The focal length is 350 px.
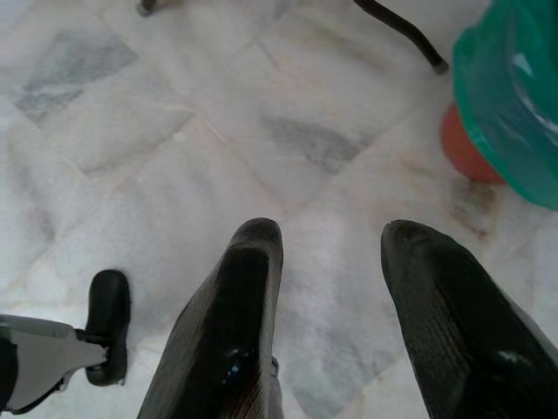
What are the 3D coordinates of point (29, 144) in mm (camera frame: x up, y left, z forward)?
(125, 503, 703)

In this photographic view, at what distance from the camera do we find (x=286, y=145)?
0.690 meters

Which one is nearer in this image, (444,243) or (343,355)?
(444,243)

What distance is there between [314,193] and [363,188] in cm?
9.4

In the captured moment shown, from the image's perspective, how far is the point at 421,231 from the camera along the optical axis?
0.085 metres

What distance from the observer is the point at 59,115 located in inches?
28.09

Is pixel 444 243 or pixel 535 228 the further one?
pixel 535 228

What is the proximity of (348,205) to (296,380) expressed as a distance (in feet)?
1.074

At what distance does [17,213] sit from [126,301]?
286 mm

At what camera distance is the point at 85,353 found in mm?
499

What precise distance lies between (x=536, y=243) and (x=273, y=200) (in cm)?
50.9

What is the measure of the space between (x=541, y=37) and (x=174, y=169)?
0.595m

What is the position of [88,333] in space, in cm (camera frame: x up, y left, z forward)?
(-19.6, 29.4, 54.0)

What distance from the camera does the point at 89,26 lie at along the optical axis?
0.755m

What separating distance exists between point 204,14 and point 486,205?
2.289ft

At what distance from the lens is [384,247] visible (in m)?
0.098

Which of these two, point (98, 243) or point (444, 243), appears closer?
point (444, 243)

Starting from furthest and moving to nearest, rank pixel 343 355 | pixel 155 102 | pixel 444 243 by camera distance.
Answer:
pixel 155 102 → pixel 343 355 → pixel 444 243

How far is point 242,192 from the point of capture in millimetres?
675

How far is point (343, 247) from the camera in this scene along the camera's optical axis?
65.4 centimetres

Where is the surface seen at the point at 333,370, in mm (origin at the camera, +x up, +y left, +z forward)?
(-289, -96, 619)

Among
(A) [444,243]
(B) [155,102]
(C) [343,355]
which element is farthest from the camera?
(B) [155,102]

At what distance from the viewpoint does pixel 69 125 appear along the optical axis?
709mm
